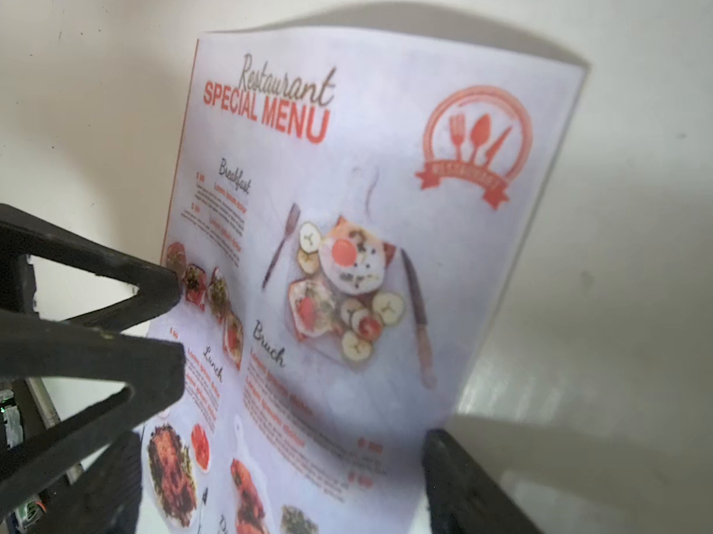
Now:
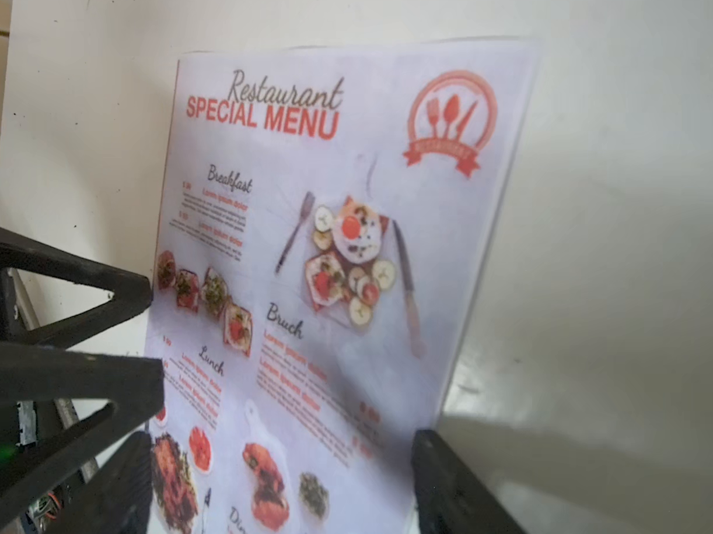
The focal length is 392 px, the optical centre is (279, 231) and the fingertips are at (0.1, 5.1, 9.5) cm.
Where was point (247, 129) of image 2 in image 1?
[250, 122]
